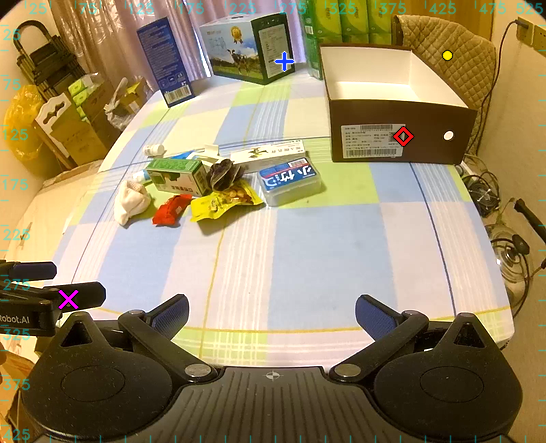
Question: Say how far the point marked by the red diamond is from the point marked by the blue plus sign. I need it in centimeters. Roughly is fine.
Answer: 47

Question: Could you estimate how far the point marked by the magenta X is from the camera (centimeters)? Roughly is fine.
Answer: 13

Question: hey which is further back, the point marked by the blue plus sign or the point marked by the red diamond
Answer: point marked by the blue plus sign

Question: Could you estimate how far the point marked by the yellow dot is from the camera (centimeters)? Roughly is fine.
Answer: 53

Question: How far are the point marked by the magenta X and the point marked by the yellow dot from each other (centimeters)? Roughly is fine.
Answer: 104

